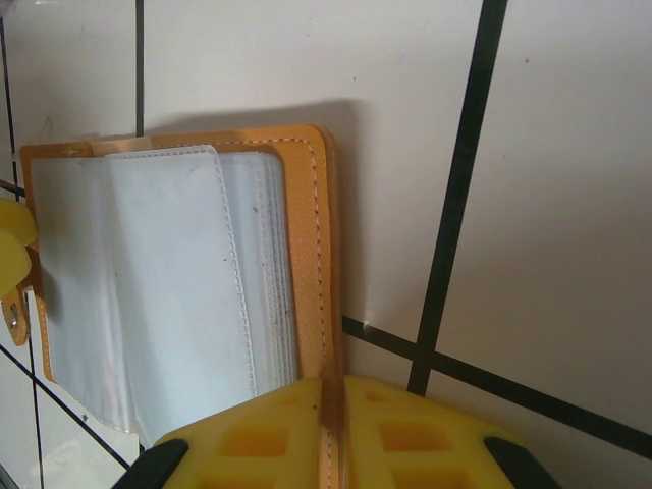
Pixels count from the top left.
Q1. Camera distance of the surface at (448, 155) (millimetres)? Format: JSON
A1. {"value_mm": 72}

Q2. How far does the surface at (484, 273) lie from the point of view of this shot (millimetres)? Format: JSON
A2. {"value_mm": 71}

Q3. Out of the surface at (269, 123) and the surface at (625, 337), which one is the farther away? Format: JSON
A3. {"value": "surface at (269, 123)"}

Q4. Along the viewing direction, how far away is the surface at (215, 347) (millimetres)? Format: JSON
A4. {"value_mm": 102}

